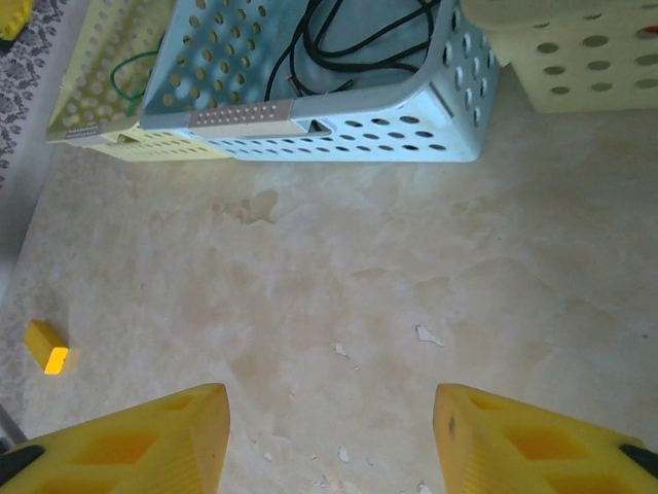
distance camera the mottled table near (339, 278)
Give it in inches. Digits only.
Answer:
9.6
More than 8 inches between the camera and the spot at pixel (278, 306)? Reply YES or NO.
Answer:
YES
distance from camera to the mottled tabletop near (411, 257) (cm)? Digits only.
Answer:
21.8
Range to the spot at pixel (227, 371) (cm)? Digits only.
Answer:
28.1
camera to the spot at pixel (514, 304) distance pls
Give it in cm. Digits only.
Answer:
18.2
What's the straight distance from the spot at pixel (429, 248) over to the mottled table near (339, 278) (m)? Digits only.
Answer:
0.058
